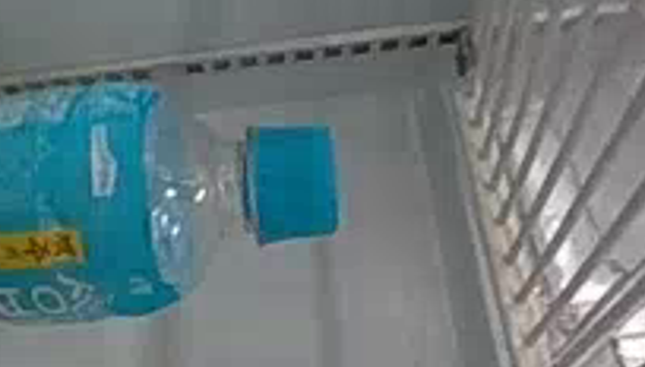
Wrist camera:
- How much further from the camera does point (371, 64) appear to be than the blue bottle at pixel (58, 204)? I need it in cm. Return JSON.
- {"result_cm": 19.7}
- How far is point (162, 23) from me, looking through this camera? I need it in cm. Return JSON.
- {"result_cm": 31.8}
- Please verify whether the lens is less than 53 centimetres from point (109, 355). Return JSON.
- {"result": true}
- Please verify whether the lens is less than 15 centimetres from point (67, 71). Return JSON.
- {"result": false}
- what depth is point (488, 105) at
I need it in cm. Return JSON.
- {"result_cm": 31.7}
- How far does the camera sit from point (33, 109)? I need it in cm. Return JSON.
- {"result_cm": 16.5}
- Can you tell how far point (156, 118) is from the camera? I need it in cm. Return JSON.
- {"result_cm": 16.6}
